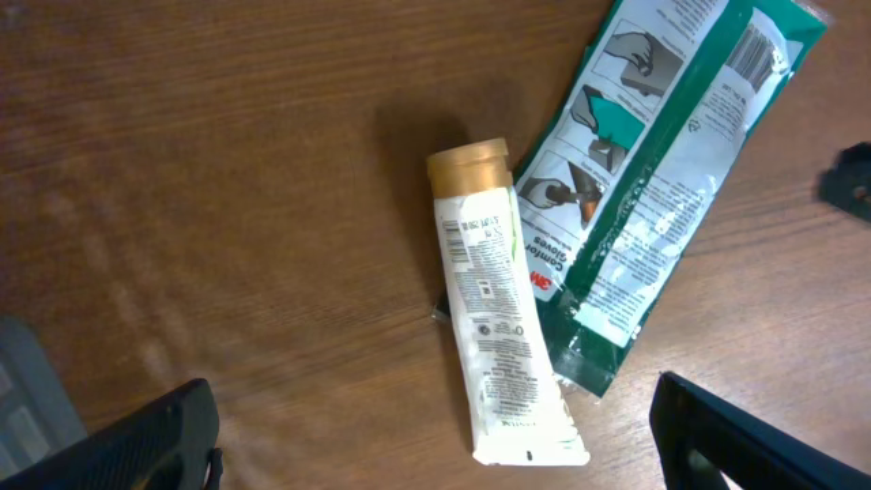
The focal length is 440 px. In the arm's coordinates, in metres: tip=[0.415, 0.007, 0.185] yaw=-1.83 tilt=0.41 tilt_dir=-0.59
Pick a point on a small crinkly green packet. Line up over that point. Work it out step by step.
Small crinkly green packet: at (694, 61)
Spot straight below the gripper: (393, 275)
Offset right in the image ≈ 0.195 m
Offset up in the image ≈ 0.143 m
Image right, in the arm's axes = (cos(yaw), sin(yaw)) = (cos(-1.83), sin(-1.83)) = (-0.256, -0.967)
Image up, in the arm's axes = (-sin(yaw), cos(yaw)) = (0.967, -0.256)
Move = offset right · image right + offset up · image up = 0.195 · (-0.256, -0.967) + 0.143 · (0.967, -0.256) = (0.088, -0.225) m
New position = tip + move = (0.415, 0.007) + (0.088, -0.225) = (0.503, -0.218) m
Length of the move = √(0.088² + (-0.225)²) = 0.242 m
Lined up to begin with (within 0.02 m)? 0.242 ≥ 0.02, so no
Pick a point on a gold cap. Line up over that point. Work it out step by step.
Gold cap: at (467, 169)
Spot straight below the gripper: (393, 275)
Offset right in the image ≈ 0.038 m
Offset up in the image ≈ 0.065 m
Image right, in the arm's axes = (cos(yaw), sin(yaw)) = (cos(-1.83), sin(-1.83)) = (-0.256, -0.967)
Image up, in the arm's axes = (-sin(yaw), cos(yaw)) = (0.967, -0.256)
Move = offset right · image right + offset up · image up = 0.038 · (-0.256, -0.967) + 0.065 · (0.967, -0.256) = (0.053, -0.053) m
New position = tip + move = (0.415, 0.007) + (0.053, -0.053) = (0.468, -0.046) m
Length of the move = √(0.053² + (-0.053)²) = 0.075 m
Lined up to begin with (within 0.02 m)? 0.075 ≥ 0.02, so no
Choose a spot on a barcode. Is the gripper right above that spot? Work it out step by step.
Barcode: at (751, 59)
Spot straight below the gripper: (393, 275)
Offset right in the image ≈ 0.238 m
Offset up in the image ≈ 0.148 m
Image right, in the arm's axes = (cos(yaw), sin(yaw)) = (cos(-1.83), sin(-1.83)) = (-0.256, -0.967)
Image up, in the arm's axes = (-sin(yaw), cos(yaw)) = (0.967, -0.256)
Move = offset right · image right + offset up · image up = 0.238 · (-0.256, -0.967) + 0.148 · (0.967, -0.256) = (0.082, -0.268) m
New position = tip + move = (0.415, 0.007) + (0.082, -0.268) = (0.497, -0.261) m
Length of the move = √(0.082² + (-0.268)²) = 0.280 m
Lined up (within 0.02 m)? 0.280 ≥ 0.02, so no
